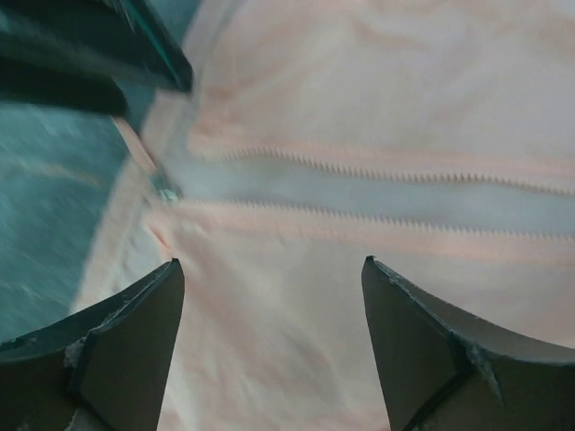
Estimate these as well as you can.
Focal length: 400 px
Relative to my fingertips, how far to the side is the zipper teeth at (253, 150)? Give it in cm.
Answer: left by 1.3 cm
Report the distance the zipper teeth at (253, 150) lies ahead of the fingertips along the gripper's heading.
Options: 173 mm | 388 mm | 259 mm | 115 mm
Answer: 115 mm
